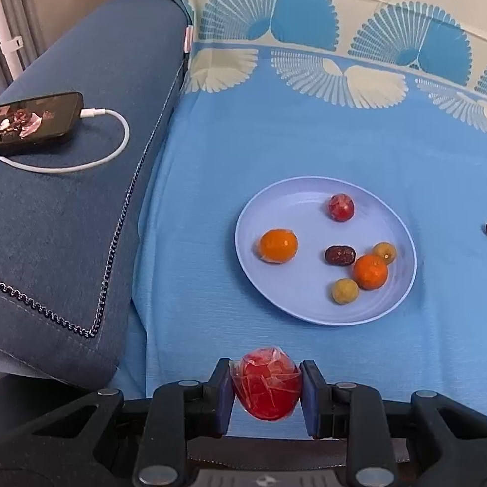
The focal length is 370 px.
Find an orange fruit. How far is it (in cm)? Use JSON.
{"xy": [371, 271], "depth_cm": 36.1}
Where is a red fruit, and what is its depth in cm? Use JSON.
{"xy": [341, 206], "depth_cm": 41.0}
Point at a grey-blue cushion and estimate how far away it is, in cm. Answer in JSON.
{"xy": [13, 268], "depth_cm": 20.9}
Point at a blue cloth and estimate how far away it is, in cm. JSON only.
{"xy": [407, 154], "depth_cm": 51.1}
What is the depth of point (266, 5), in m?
0.533
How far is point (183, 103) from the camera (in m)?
0.530
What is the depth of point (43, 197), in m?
0.241
